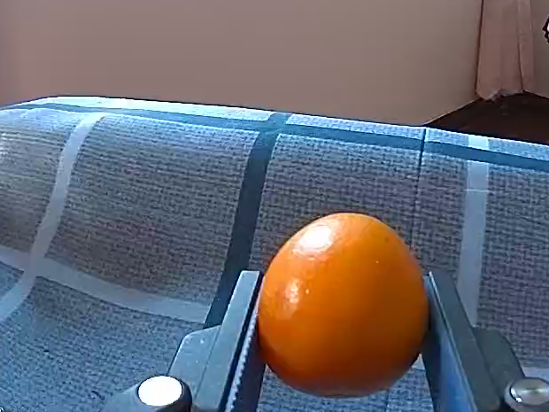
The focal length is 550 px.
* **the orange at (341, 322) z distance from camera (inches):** 4
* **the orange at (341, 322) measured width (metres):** 0.03
